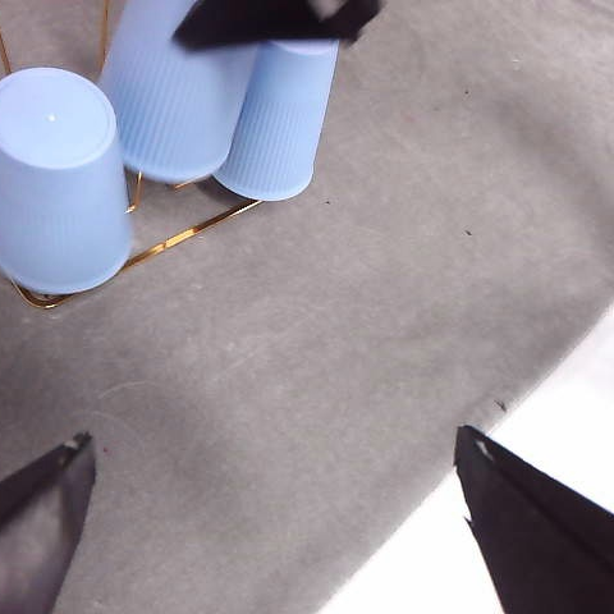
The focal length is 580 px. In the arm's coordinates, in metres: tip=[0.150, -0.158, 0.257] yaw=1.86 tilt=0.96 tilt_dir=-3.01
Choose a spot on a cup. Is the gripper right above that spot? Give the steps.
Cup: at (55, 188)
Where the gripper would land: (184, 598)
Error right in the picture ≈ -0.084 m
Error up in the picture ≈ 0.149 m
Picture right, in the arm's axes = (cos(yaw), sin(yaw)) = (cos(1.86), sin(1.86)) = (-0.285, 0.958)
Picture up, in the arm's axes = (-sin(yaw), cos(yaw)) = (-0.958, -0.285)
Move = error right × picture right + error up × picture up = -0.084 × (-0.285, 0.958) + 0.149 × (-0.958, -0.285) = (-0.119, -0.123) m
New position = tip + move = (0.150, -0.158) + (-0.119, -0.123) = (0.031, -0.281) m
Distance to move = √((-0.119)² + (-0.123)²) = 0.171 m
Lined up (within 0.02 m)? 0.171 ≥ 0.02, so no
